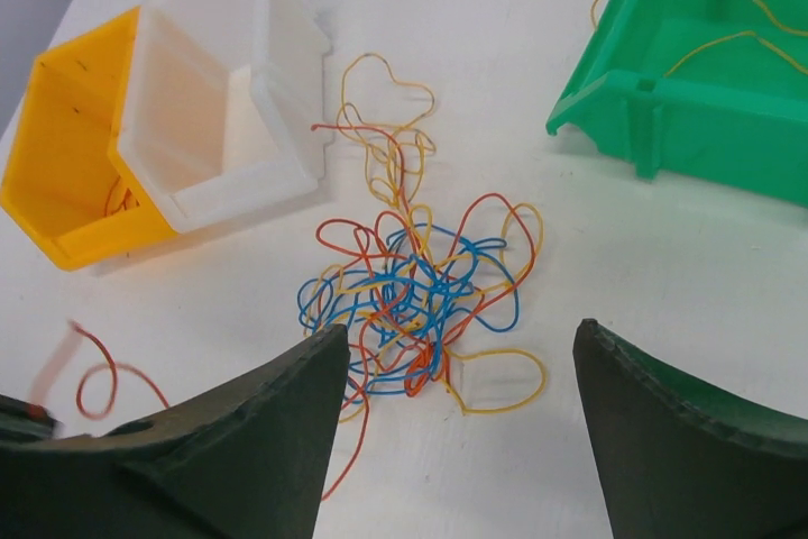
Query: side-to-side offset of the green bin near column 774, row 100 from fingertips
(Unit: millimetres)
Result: About 121 millimeters to the right.
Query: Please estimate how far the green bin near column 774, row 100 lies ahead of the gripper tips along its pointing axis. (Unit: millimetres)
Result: Roughly 83 millimeters.
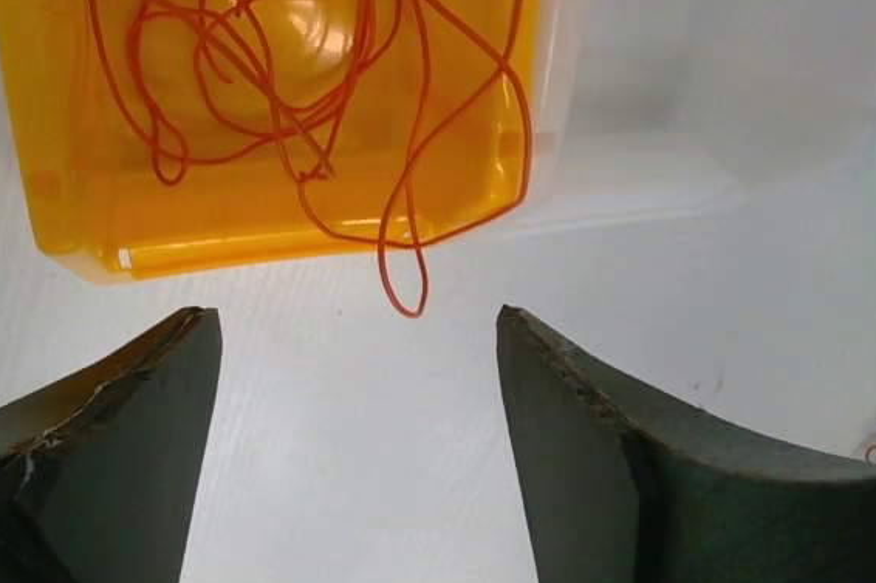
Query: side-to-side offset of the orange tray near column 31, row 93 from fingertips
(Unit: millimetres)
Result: About 69 millimeters to the left.
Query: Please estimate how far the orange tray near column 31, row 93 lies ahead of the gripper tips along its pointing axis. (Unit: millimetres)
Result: Roughly 32 millimeters.
